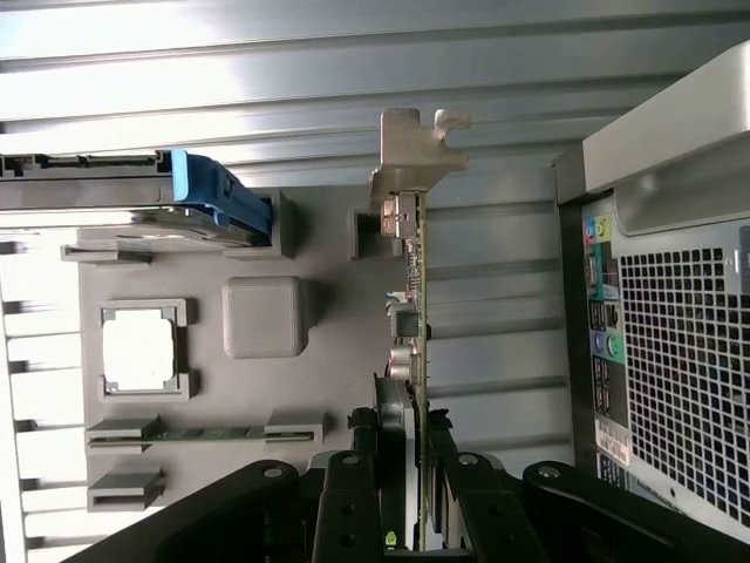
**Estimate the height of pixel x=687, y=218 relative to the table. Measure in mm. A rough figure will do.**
111

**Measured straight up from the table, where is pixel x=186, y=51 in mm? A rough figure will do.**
0

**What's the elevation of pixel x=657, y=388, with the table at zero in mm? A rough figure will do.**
82

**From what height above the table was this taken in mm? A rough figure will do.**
309

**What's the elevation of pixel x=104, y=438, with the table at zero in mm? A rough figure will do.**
31

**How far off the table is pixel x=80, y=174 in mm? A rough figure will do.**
156

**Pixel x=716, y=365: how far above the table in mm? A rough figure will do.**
122

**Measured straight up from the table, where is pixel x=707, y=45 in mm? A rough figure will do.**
0

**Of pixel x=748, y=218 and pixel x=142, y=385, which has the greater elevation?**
pixel x=748, y=218

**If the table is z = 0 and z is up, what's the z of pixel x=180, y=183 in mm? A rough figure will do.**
166

